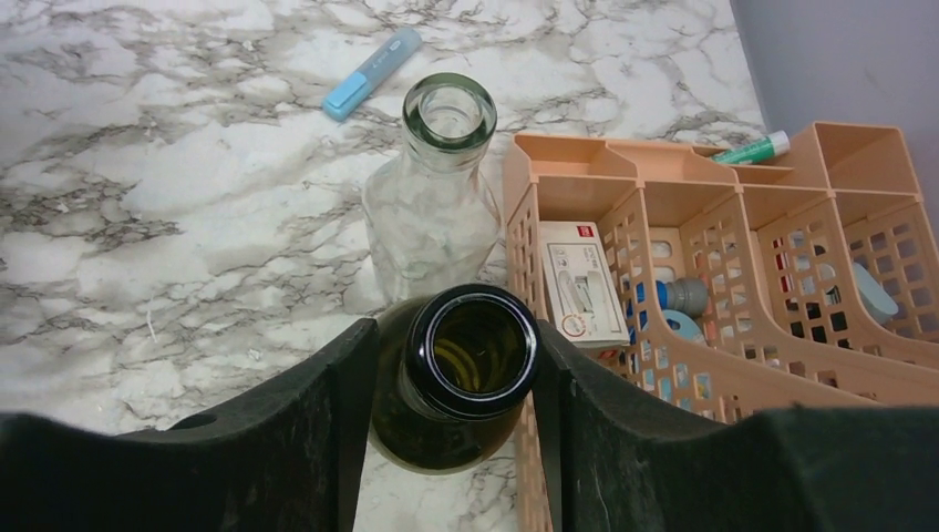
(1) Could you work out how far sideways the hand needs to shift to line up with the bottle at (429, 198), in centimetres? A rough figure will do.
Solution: Left by 1 cm.
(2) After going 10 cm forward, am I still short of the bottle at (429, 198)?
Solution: No.
